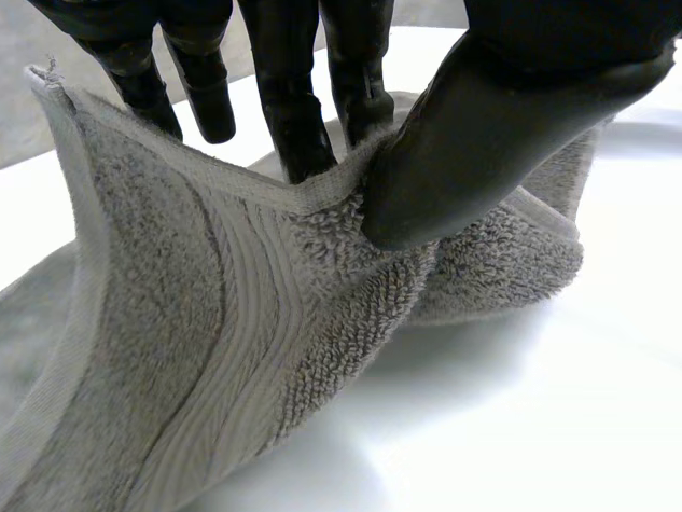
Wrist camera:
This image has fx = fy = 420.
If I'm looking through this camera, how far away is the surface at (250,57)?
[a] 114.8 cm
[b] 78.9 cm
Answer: b
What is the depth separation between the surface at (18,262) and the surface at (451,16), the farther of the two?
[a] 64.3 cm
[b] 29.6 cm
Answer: a
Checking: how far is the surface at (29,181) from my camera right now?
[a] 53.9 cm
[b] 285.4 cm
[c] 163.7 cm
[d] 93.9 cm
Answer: a
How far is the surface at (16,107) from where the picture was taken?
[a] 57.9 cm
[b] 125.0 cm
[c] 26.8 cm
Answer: a
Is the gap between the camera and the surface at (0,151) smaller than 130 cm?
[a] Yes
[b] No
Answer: a
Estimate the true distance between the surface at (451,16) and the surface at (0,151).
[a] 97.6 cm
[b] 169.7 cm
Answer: a
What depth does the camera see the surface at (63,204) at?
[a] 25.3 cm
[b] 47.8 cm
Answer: b
